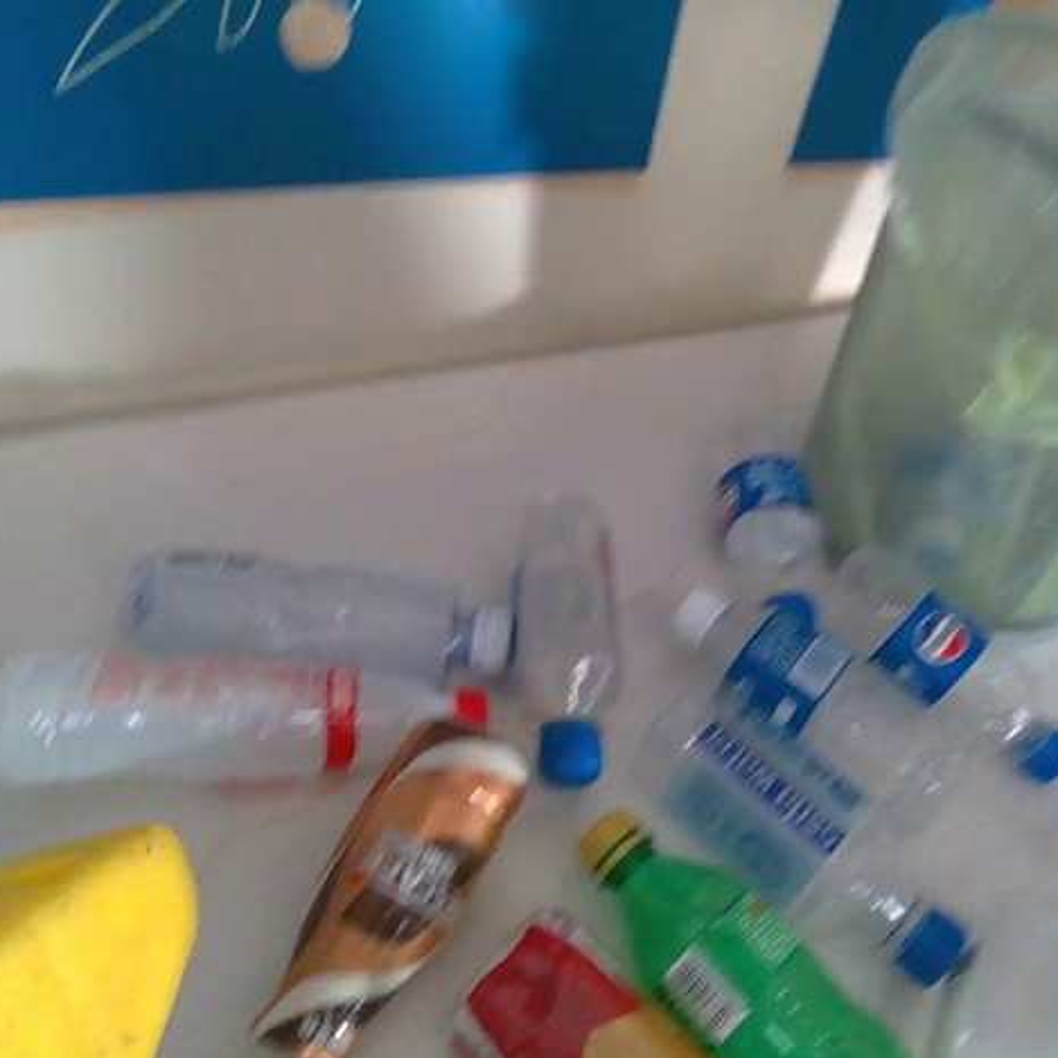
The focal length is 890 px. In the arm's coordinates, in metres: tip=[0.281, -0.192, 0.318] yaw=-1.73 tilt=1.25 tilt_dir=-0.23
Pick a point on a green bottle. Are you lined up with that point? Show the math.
Green bottle: at (718, 953)
Going straight down, the gripper lands: below the picture
Gap right in the picture ~ 0.082 m
Gap up in the picture ~ 0.085 m
Picture right, in the arm's axes = (cos(yaw), sin(yaw)) = (cos(-1.73), sin(-1.73)) = (-0.159, -0.987)
Picture up, in the arm's axes = (-sin(yaw), cos(yaw)) = (0.987, -0.159)
Move = gap right * picture right + gap up * picture up = 0.082 * (-0.159, -0.987) + 0.085 * (0.987, -0.159) = (0.071, -0.094) m
Target = tip + move = (0.281, -0.192) + (0.071, -0.094) = (0.352, -0.286) m
Distance to move = sqrt(0.071**2 + (-0.094)**2) = 0.118 m
Lined up (within 0.02 m)? 0.118 >= 0.02, so no
